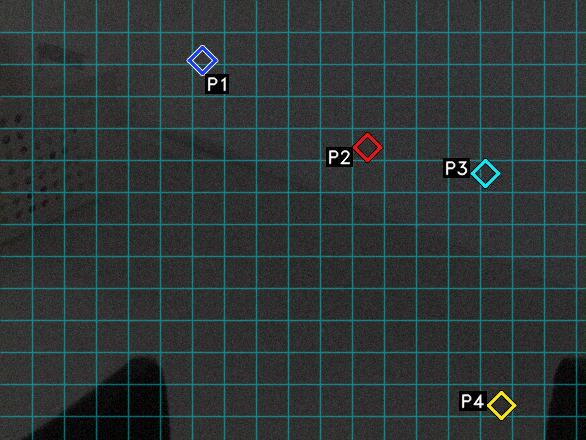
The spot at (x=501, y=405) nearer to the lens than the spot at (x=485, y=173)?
yep
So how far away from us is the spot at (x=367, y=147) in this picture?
704 mm
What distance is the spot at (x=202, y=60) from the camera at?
798 mm
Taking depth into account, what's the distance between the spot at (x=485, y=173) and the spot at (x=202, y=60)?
375 mm
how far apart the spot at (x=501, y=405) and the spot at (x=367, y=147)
321 mm
